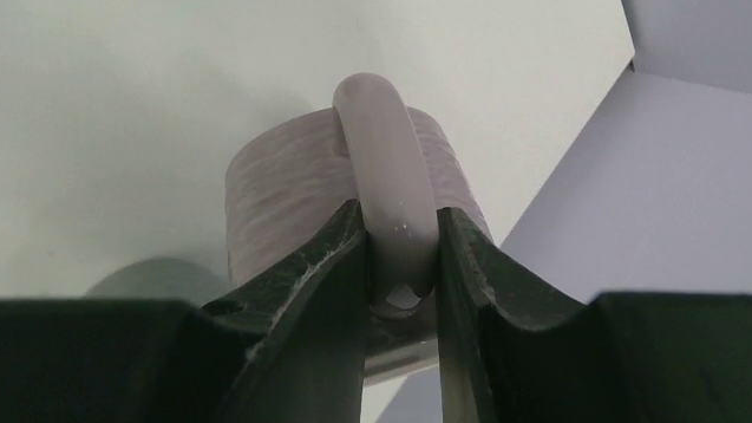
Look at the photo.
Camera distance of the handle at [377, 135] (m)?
0.125
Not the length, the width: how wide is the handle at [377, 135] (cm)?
1.7
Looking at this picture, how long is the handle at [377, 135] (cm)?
6.1
